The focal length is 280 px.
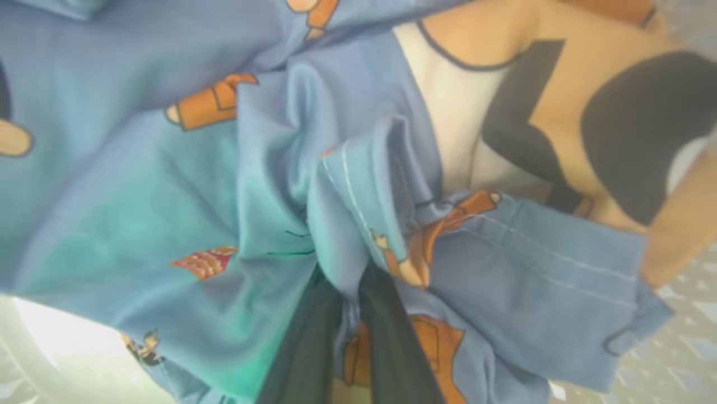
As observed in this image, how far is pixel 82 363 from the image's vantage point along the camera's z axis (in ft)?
0.383

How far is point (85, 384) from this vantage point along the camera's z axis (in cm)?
11.7
